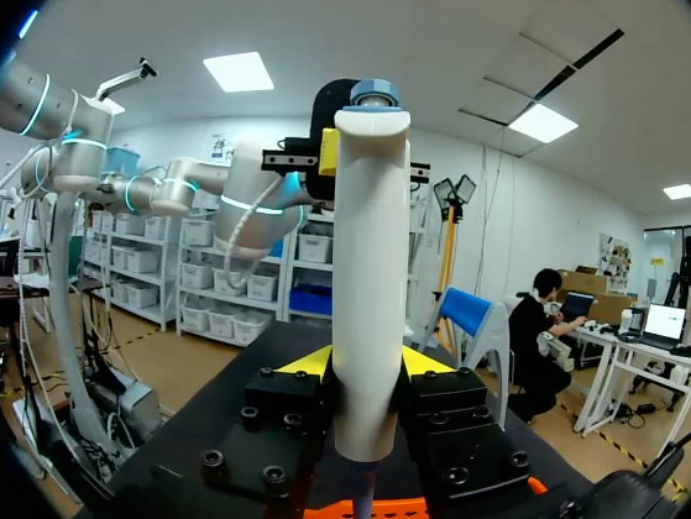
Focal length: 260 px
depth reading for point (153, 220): 7.4 ft
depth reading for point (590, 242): 8.7 ft
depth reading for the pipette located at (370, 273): 0.3 ft
